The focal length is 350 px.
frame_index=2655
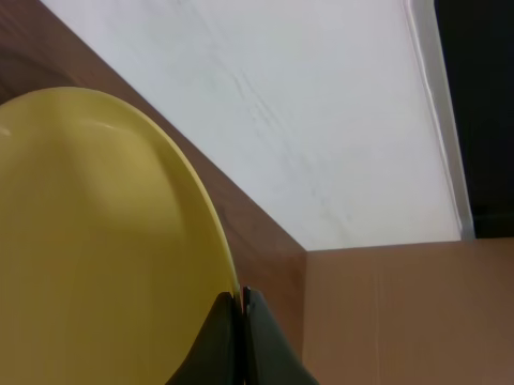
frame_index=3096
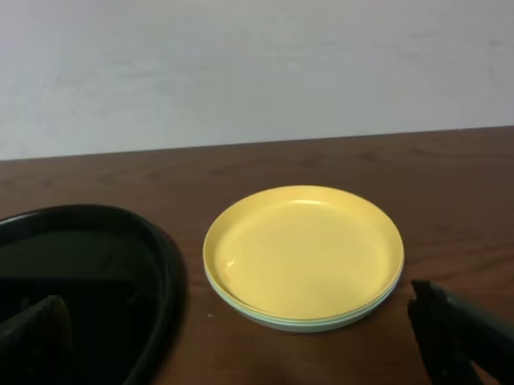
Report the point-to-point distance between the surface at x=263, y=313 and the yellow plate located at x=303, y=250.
97 millimeters

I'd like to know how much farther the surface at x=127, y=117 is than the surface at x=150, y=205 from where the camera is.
136 millimeters

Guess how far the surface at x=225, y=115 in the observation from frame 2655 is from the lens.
534 millimeters

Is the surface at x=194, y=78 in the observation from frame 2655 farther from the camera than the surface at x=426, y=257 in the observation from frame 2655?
no

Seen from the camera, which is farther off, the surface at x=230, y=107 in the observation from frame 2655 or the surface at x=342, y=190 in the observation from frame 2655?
the surface at x=342, y=190 in the observation from frame 2655

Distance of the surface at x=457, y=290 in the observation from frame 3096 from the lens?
310 millimeters

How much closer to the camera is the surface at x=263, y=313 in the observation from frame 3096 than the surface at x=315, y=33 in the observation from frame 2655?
124 millimeters

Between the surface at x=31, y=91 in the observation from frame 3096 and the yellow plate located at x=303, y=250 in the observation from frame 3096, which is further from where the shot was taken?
the surface at x=31, y=91 in the observation from frame 3096

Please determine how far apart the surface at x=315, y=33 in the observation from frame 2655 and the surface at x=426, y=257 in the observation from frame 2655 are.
599 millimeters

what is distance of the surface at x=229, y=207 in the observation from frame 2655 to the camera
674 millimeters

